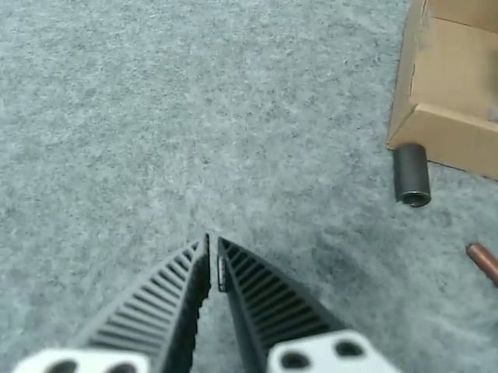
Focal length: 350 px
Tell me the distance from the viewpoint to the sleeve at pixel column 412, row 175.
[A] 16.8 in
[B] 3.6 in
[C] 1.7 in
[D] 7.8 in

D

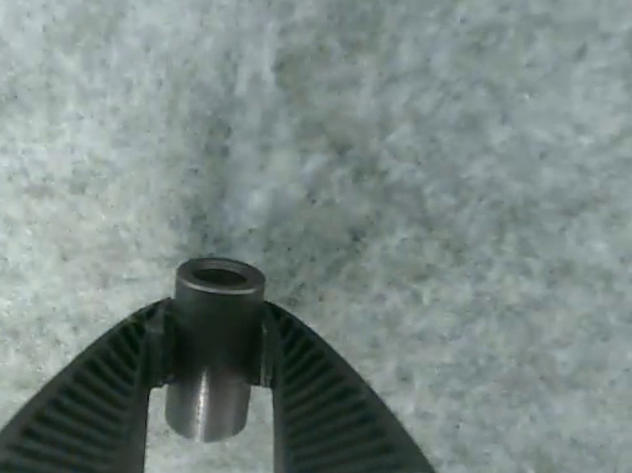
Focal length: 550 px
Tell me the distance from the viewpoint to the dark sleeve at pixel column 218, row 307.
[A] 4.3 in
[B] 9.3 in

A

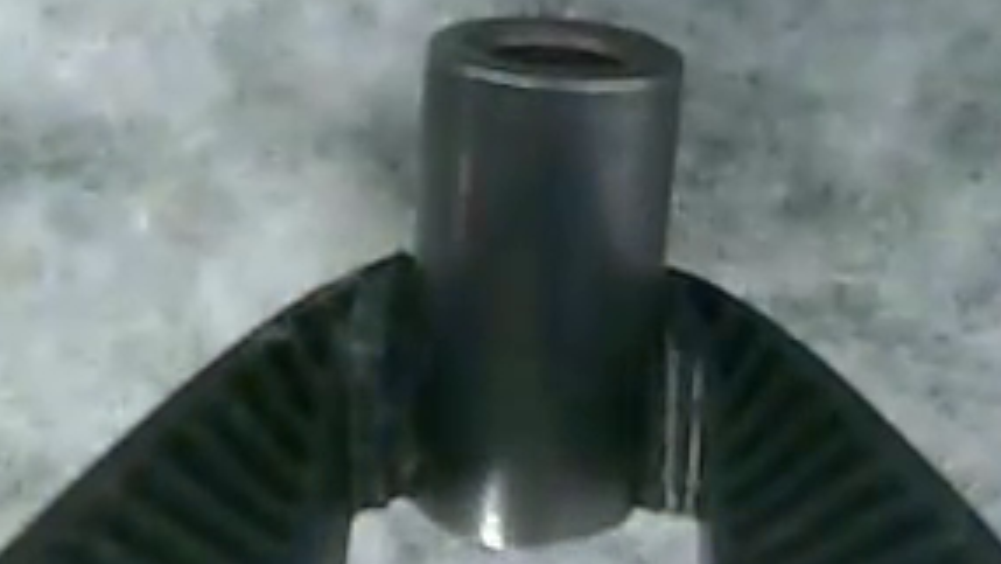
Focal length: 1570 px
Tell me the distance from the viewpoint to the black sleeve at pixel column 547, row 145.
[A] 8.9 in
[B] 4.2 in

B

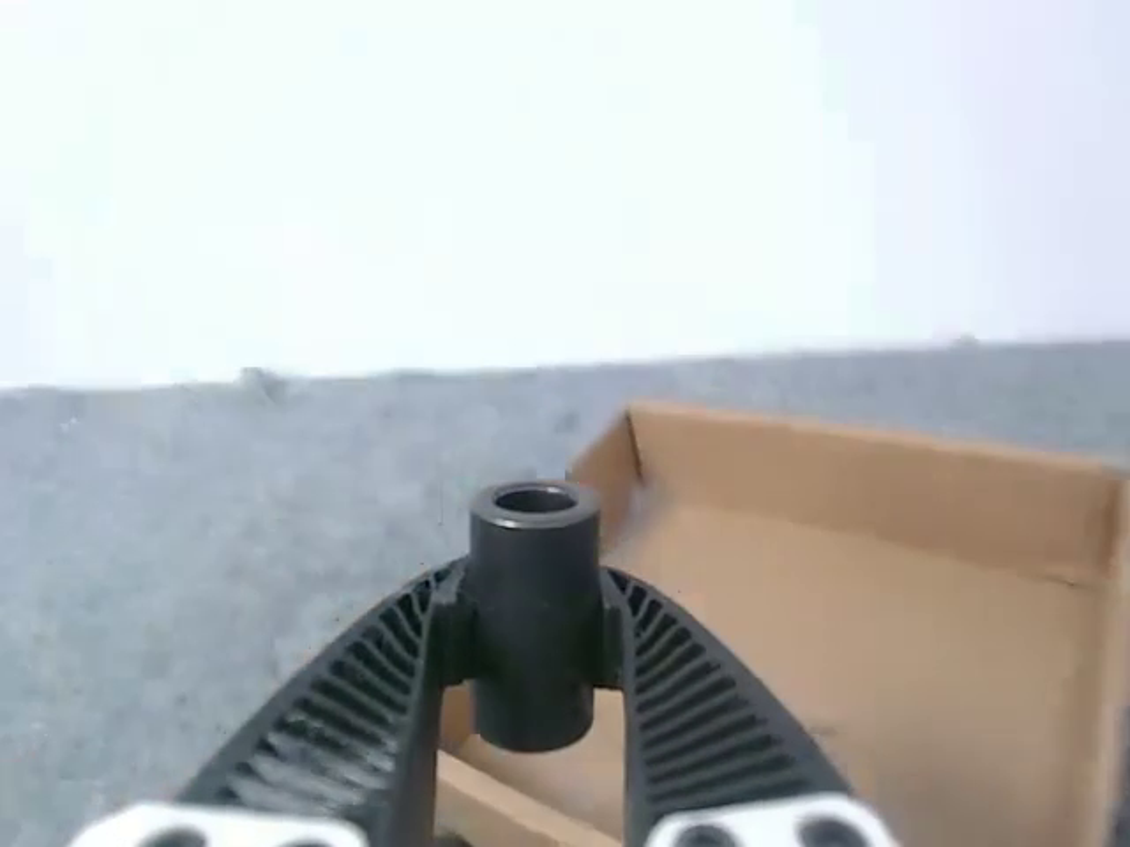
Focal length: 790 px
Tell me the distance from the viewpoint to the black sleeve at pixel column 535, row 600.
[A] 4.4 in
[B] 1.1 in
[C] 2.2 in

A

